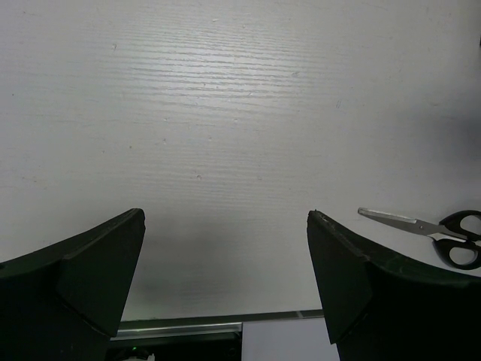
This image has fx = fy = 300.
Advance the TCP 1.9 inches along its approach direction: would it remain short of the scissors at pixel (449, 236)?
yes
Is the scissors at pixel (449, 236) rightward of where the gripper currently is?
yes
